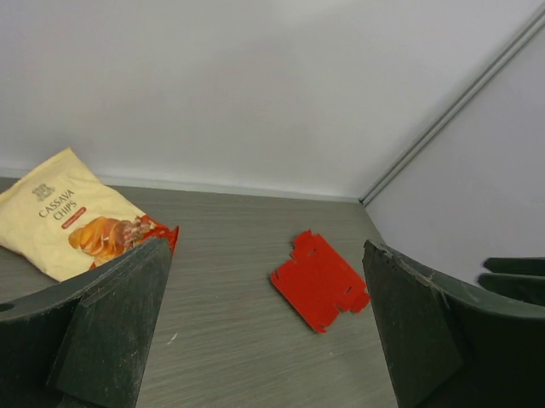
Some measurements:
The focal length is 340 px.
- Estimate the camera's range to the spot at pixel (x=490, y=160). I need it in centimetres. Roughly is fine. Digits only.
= 82
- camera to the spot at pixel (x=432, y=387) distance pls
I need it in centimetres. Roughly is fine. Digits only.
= 9
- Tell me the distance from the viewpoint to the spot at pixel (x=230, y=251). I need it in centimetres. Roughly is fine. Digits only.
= 70
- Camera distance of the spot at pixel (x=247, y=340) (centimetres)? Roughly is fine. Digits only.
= 59
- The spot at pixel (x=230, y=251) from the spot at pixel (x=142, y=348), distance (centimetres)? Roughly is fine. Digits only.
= 59
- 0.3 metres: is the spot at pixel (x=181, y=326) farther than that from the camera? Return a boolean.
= true
